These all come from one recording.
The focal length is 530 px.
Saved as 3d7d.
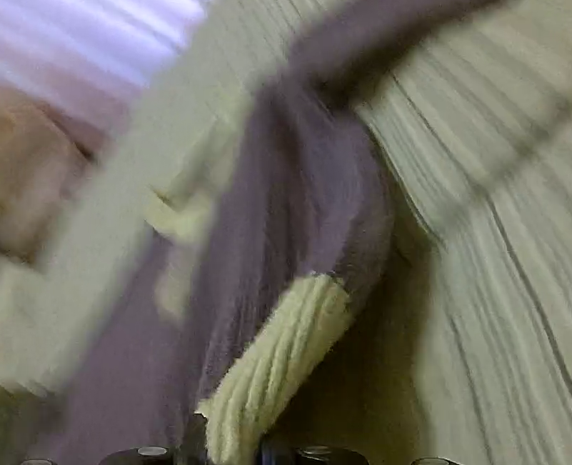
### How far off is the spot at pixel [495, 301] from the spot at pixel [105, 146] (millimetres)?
2098 mm.

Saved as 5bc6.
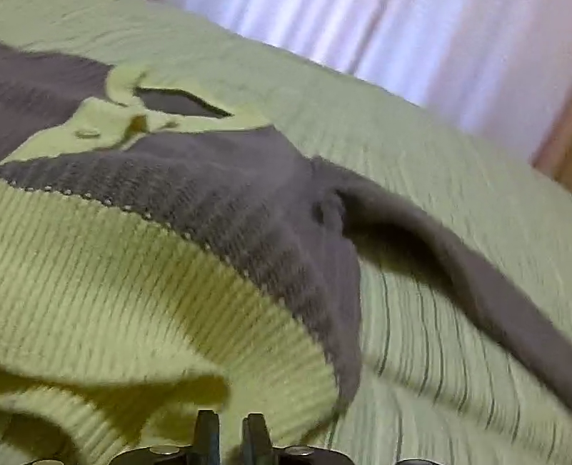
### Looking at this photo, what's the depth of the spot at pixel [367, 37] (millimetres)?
1883 mm.

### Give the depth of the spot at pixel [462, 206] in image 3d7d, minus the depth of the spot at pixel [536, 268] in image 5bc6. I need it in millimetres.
-477 mm.

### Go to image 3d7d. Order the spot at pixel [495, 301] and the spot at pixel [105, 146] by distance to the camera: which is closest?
The spot at pixel [495, 301].

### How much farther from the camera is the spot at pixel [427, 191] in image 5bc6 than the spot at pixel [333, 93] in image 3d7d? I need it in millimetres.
433 mm.

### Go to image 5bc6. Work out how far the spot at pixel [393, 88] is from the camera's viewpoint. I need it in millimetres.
1946 mm.

